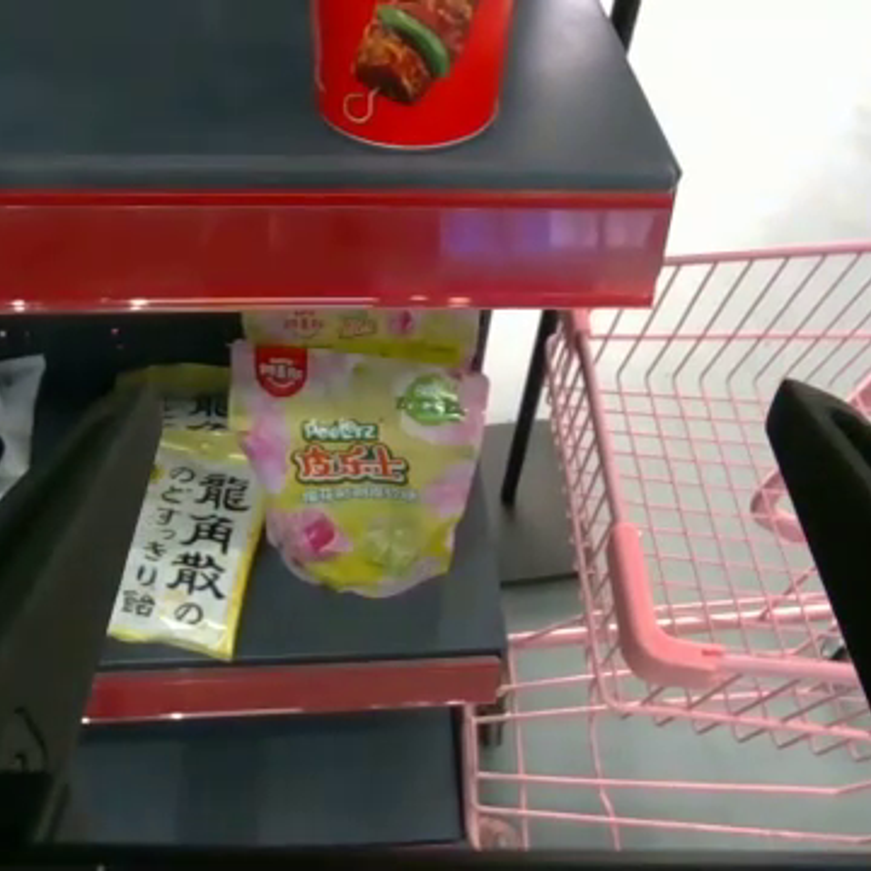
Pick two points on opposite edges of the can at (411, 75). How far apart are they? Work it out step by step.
Real span ≈ 6.1 cm
Edges: (318, 75), (502, 75)
Apparent span = 502 − 318 = 184 px
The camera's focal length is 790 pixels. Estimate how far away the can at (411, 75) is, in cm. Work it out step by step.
Depth = focal length × real span / apparent span = 790 × 6.1 / 184 = 26.2 cm
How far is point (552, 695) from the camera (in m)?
1.078
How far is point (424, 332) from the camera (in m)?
0.568
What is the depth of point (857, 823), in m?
1.020
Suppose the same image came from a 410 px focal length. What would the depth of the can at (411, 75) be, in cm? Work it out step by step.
Depth = focal length × real span / apparent span = 410 × 6.1 / 184 = 13.6 cm
